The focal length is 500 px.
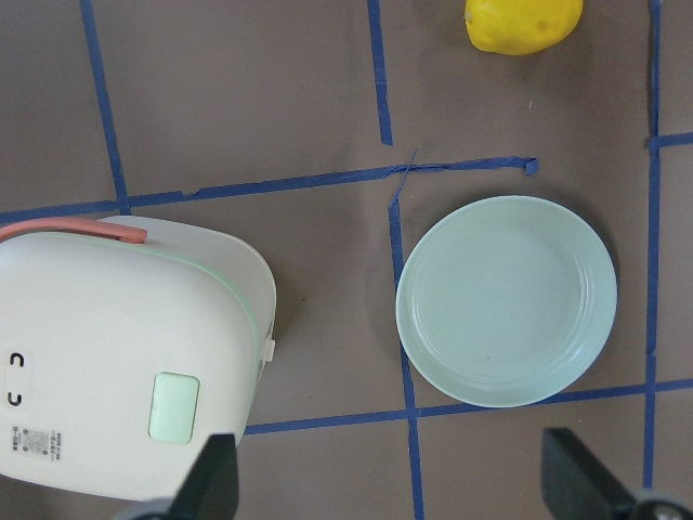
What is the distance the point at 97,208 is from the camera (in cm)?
46.1

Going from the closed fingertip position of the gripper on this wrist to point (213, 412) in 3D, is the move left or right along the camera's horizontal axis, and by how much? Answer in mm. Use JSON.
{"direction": "left", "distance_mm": 93}

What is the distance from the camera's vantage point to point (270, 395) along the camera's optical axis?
499mm

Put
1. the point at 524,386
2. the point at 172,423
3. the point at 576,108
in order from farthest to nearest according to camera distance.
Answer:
the point at 524,386, the point at 576,108, the point at 172,423

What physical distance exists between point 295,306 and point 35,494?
0.349 metres

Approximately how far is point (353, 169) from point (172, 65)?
180 mm

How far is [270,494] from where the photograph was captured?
1.710 ft

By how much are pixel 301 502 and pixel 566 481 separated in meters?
0.450

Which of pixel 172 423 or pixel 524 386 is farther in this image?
pixel 524 386

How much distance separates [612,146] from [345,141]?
0.238 meters

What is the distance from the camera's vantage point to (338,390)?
497mm

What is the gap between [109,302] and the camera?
28.7 cm

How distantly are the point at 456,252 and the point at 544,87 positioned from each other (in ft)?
0.533

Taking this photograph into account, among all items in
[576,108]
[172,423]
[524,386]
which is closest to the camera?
[172,423]

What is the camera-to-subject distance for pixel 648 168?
0.453m

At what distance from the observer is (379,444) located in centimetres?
50.9

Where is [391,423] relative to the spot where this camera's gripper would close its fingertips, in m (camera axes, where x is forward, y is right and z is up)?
(0.344, 0.031, -0.105)

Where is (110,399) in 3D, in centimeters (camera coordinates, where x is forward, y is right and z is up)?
(29.5, -14.0, -8.2)

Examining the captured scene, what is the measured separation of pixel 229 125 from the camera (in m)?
0.446

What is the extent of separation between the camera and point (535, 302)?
1.543 feet

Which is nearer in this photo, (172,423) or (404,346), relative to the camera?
(172,423)

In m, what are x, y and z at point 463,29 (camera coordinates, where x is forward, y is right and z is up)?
(0.428, 0.098, 0.196)

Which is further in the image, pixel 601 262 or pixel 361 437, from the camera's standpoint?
pixel 361 437

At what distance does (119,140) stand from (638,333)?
516mm

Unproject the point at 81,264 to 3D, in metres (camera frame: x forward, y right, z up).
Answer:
(0.290, -0.154, -0.003)

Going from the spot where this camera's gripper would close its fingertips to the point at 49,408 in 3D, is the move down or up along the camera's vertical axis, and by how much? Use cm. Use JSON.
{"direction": "down", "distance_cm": 3.0}

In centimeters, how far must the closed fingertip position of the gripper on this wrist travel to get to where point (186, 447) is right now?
18.9
